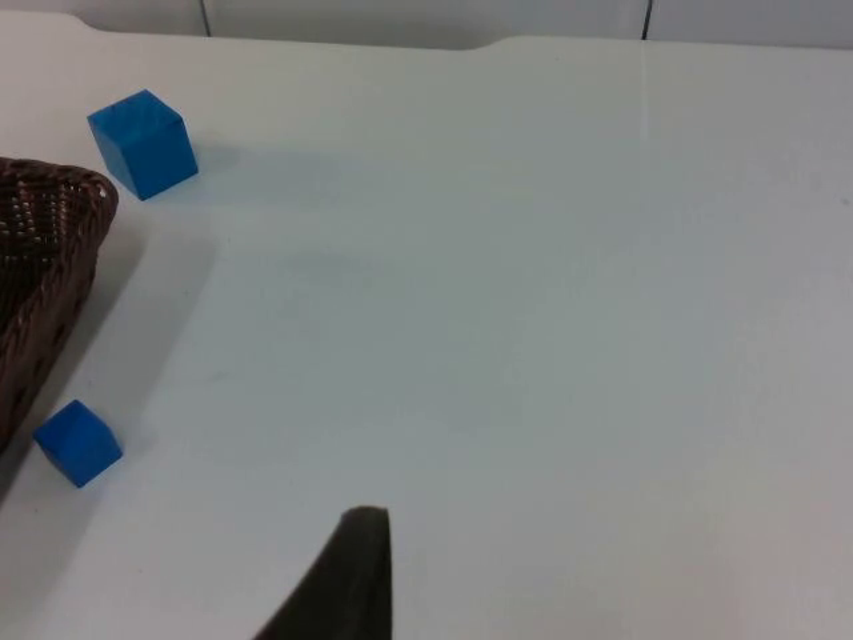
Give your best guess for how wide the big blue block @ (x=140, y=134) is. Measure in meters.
0.065 meters

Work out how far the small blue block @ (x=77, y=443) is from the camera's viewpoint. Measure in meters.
0.430 meters

